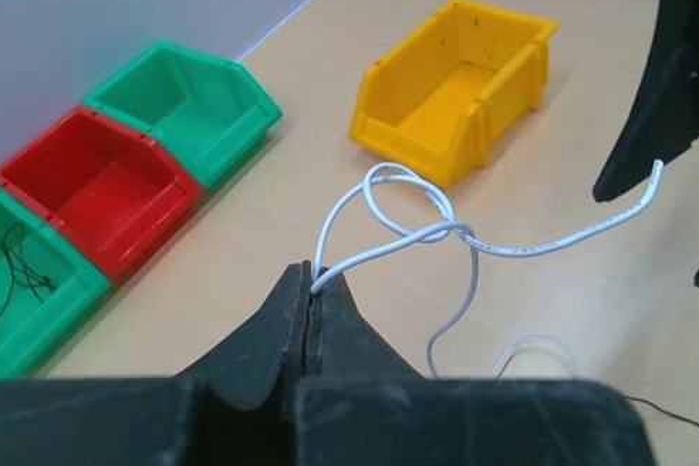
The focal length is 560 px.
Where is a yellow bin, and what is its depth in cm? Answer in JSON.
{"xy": [439, 100], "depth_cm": 58.3}
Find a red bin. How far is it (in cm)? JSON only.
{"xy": [95, 178], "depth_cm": 62.8}
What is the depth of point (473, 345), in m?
0.408
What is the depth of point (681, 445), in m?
0.337
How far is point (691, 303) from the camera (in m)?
0.390
